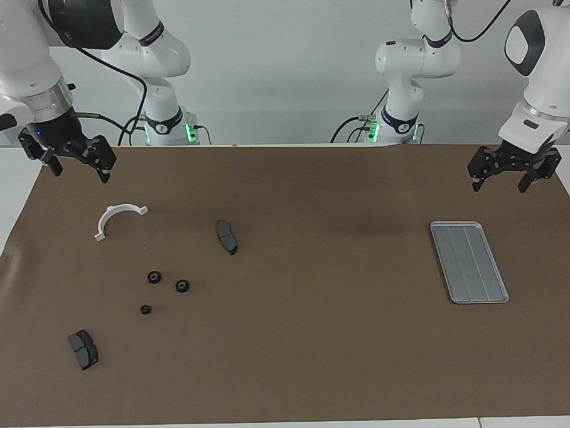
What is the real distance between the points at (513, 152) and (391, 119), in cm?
67.7
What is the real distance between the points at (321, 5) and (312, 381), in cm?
136.7
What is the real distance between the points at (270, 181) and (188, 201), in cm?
25.0
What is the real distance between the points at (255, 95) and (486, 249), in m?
1.255
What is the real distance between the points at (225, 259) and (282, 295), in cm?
17.8
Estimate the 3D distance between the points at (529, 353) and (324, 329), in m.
0.465
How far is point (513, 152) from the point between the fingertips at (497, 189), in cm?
12.7
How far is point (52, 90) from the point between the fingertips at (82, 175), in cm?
21.4
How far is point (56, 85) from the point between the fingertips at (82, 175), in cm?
21.5
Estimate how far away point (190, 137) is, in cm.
137.5
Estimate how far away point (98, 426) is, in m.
0.771
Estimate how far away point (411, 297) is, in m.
0.944
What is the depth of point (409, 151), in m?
1.236
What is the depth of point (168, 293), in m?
0.941
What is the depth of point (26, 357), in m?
0.841
